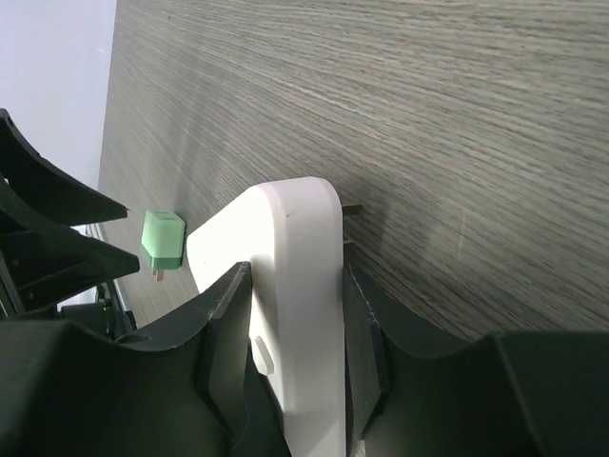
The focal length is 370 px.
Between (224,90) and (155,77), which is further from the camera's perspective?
(155,77)

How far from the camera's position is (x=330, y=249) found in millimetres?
135

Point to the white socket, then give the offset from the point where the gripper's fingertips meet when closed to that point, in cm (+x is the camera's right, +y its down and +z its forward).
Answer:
(296, 287), offset (-0.1, 0.3, -1.8)

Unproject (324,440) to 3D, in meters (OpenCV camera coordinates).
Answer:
(0.007, 0.085, 0.149)

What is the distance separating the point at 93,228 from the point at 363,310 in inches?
28.41

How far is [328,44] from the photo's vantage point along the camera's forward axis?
179 millimetres

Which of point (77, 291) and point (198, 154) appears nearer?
point (77, 291)

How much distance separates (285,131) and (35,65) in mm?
581

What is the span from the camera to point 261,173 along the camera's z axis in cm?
22.8

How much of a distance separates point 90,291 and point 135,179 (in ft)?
0.799

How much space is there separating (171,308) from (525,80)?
1.103 feet

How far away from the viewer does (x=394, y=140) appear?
0.487ft

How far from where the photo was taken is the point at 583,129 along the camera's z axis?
99mm

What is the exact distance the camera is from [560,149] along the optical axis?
0.338 feet

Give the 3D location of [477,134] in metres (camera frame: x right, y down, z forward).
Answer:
(0.056, -0.031, 0.122)

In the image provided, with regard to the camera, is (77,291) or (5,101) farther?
(5,101)

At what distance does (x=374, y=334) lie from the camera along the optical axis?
0.079 meters

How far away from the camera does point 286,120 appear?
207mm
